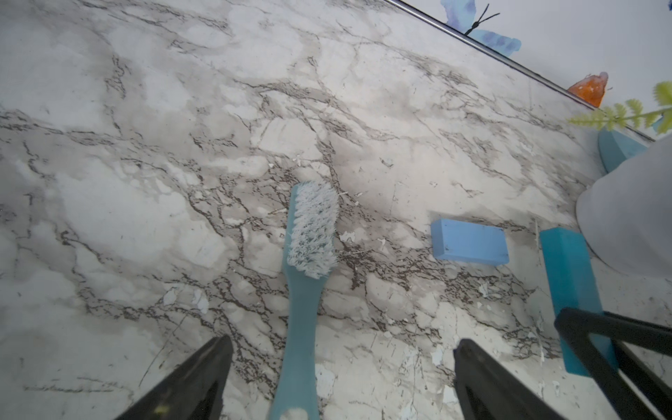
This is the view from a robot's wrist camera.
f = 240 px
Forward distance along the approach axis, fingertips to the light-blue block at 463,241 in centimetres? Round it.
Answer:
10
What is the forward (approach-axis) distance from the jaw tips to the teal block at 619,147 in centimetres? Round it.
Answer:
22
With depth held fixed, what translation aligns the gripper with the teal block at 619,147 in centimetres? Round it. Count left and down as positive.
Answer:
(-34, -3)
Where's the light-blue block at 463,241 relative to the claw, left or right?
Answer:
right
